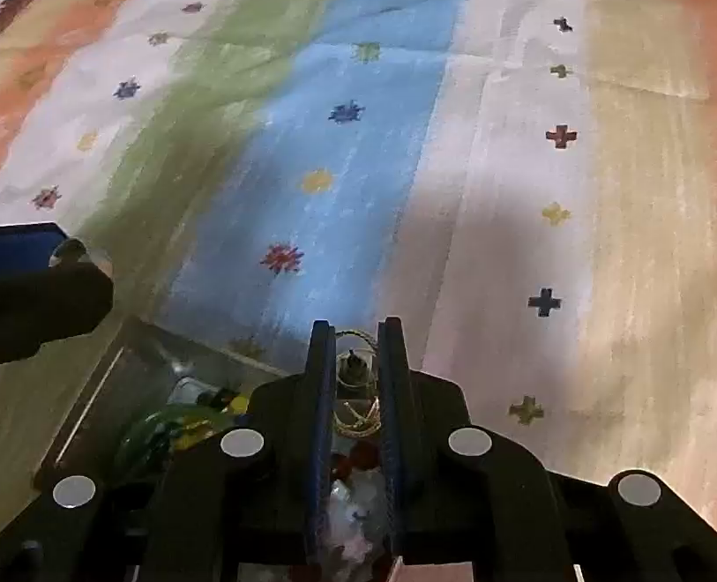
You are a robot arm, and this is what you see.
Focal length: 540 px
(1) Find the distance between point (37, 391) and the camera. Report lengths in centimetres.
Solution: 27.0
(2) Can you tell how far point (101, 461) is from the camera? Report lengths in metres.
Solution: 0.220
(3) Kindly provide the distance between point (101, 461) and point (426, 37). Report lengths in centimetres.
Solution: 35.2
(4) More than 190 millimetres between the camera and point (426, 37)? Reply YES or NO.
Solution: YES.
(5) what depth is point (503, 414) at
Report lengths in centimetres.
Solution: 24.7
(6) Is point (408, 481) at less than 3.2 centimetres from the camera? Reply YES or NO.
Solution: NO.
